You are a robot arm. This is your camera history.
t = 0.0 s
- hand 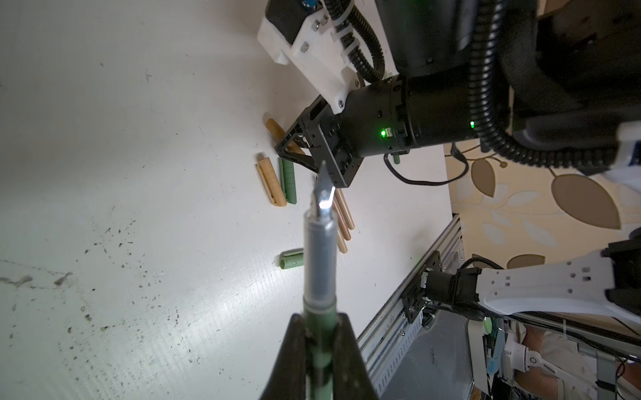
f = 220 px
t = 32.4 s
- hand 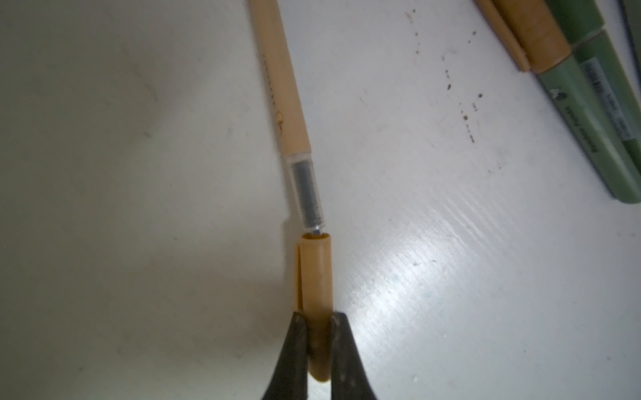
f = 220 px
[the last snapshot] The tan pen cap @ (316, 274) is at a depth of 8.6cm.
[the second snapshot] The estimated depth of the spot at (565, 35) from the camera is 10.1cm.
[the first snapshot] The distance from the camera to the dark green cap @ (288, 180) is 27.6cm.
